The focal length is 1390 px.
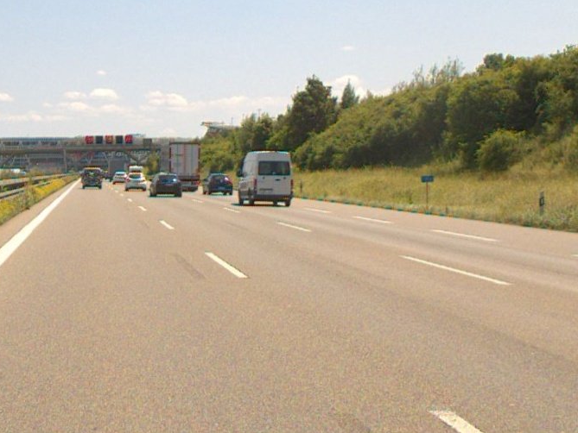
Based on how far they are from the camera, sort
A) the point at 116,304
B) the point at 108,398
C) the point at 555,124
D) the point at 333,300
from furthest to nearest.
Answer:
the point at 555,124 > the point at 333,300 > the point at 116,304 > the point at 108,398

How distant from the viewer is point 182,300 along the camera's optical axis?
55.5 ft

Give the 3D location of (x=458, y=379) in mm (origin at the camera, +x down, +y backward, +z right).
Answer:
(1174, -10883, 1273)

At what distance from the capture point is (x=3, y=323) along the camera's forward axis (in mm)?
14142

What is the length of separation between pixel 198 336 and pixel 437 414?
435 centimetres

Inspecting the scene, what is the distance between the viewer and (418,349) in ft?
41.4

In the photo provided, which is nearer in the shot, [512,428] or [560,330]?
[512,428]

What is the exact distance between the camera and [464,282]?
67.4 feet

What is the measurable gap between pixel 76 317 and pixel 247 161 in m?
55.6

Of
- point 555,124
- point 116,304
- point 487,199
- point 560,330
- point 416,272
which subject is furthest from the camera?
point 555,124

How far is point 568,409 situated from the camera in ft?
31.6

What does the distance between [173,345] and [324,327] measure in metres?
2.30

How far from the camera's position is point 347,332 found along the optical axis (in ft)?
45.4

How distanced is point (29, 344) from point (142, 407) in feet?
11.2

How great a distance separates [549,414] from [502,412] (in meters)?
0.29

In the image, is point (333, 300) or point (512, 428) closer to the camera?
point (512, 428)

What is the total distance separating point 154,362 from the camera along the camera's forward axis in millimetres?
11401

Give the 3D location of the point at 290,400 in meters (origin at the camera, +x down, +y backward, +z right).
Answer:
(1.20, -9.64, 0.00)

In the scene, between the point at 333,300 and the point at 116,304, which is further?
the point at 333,300

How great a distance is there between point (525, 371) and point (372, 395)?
1.88 metres

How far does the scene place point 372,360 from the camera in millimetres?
11818

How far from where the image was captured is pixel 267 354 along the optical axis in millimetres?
12135

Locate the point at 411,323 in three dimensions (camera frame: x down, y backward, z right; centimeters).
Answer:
(106, -1495, 127)
